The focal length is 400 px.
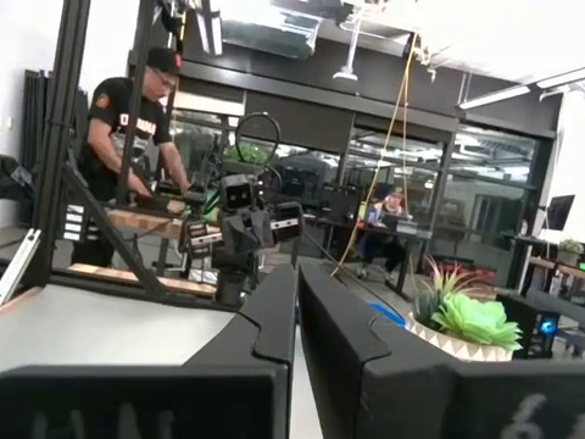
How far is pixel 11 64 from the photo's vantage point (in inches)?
119.51

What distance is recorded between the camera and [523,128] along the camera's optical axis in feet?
15.806

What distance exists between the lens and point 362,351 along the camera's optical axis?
6.3 centimetres

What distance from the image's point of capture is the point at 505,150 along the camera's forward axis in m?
4.802

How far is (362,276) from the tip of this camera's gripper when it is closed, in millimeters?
4262

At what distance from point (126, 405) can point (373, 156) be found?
15.420ft

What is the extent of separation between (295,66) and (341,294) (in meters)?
4.647

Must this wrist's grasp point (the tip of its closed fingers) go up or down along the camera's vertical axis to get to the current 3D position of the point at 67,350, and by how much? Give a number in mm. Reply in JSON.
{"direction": "down", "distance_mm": 154}

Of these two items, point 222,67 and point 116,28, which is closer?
point 116,28

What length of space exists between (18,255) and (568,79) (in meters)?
5.262

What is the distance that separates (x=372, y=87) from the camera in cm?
454.9

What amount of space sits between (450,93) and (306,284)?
16.951ft

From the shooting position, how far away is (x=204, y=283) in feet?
2.691

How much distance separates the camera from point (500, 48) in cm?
419.8

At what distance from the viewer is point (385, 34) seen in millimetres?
4383

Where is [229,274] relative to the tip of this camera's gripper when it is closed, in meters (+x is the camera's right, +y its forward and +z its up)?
(-0.123, 0.640, -0.087)

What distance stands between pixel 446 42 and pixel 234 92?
2304mm

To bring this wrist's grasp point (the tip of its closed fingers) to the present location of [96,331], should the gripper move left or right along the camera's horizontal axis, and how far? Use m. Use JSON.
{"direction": "left", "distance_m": 0.293}

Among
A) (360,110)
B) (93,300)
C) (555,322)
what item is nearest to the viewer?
(93,300)

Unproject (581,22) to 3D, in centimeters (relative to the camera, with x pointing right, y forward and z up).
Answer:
(257.4, 368.7, 175.4)

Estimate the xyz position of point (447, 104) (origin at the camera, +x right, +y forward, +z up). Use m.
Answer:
(1.785, 4.697, 1.329)

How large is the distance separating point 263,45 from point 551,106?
344.2 centimetres

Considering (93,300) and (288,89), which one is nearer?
(93,300)

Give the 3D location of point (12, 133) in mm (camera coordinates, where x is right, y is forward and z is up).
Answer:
(-2323, 3129, 714)

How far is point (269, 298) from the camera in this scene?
0.082 metres

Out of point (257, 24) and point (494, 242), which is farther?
point (494, 242)

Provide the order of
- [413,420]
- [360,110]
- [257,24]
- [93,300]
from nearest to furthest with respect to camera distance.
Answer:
1. [413,420]
2. [93,300]
3. [257,24]
4. [360,110]
